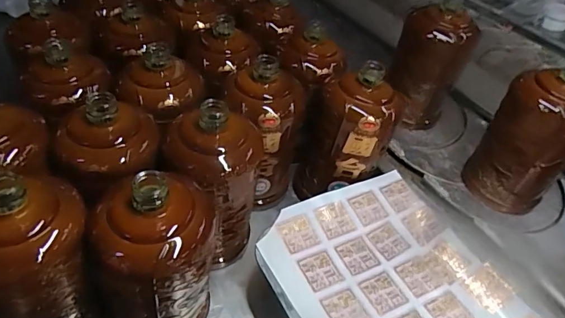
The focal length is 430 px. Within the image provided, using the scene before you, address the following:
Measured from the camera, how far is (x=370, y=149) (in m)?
0.46

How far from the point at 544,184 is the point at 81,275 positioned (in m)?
0.49

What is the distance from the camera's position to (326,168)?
497 millimetres

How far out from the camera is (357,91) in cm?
45.4

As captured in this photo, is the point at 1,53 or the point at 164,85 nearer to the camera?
the point at 164,85

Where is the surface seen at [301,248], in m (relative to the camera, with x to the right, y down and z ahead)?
(0.018, 0.087, 0.428)

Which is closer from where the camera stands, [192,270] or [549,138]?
[192,270]

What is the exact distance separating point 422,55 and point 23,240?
0.50 metres

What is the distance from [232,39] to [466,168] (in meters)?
0.34

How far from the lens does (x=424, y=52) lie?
57.2 cm

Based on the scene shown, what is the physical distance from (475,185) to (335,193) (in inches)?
7.61

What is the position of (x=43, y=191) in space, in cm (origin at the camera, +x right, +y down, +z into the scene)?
(-18.2, 2.4, 31.7)

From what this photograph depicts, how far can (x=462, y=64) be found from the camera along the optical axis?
1.877ft

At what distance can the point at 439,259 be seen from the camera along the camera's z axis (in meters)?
0.44

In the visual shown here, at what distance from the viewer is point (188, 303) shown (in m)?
0.34

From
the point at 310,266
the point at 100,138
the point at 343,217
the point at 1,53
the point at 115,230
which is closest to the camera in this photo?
the point at 115,230

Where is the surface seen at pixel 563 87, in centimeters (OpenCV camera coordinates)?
(28.9, -7.5, 45.5)

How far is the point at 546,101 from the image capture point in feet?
1.48

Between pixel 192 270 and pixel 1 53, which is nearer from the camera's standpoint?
pixel 192 270

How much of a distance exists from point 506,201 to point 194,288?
1.259ft

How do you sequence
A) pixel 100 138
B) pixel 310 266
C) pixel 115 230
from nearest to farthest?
pixel 115 230 < pixel 100 138 < pixel 310 266

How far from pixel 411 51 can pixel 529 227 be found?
25.8 centimetres

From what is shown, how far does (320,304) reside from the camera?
0.39 metres
